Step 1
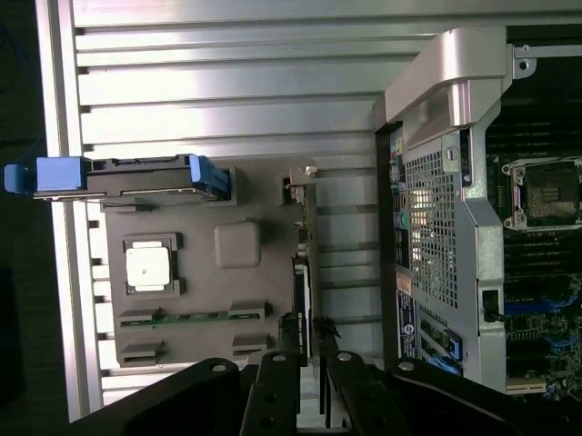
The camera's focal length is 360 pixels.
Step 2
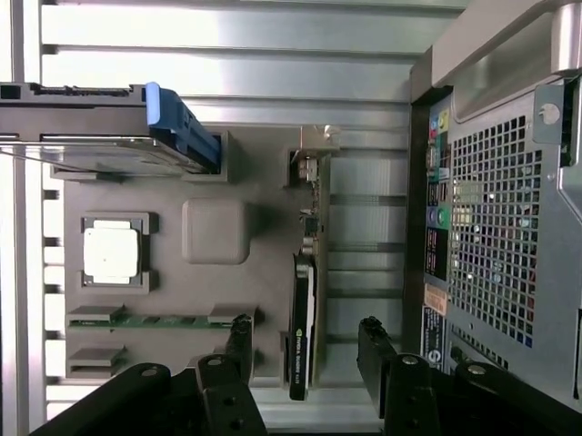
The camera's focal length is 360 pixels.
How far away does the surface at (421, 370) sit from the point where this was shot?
Depth: 3.8in.
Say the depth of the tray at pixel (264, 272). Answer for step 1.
Close to 14.7in.
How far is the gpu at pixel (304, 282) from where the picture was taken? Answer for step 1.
Depth: 11.7in.
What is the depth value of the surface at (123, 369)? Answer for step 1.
Approximately 14.9in.
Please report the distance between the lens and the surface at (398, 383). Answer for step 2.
3.5in.
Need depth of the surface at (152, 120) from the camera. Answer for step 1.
I'd estimate 14.6in.
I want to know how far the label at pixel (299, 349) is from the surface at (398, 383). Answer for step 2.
It comes to 5.6in.
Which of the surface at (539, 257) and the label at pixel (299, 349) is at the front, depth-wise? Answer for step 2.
The surface at (539, 257) is in front.
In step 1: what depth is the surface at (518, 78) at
8.4in from the camera.
